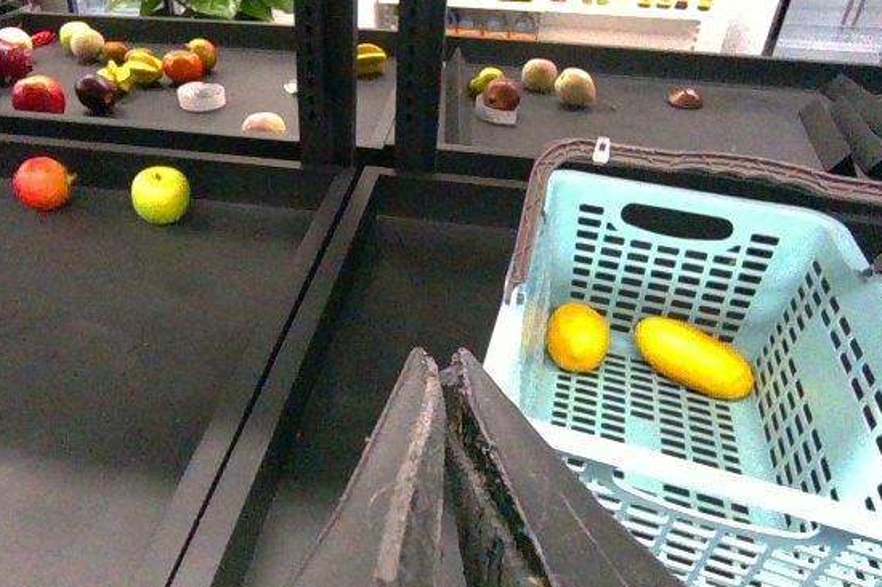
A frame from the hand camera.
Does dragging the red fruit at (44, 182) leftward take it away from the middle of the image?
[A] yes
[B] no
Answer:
A
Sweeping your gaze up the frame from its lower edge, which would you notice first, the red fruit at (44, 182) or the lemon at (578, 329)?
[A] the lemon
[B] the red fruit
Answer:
A
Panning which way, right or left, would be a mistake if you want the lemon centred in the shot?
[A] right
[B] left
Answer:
B
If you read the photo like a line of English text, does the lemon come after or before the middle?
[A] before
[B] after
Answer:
B
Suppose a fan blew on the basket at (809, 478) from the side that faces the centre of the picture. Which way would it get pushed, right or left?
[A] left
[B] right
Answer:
B
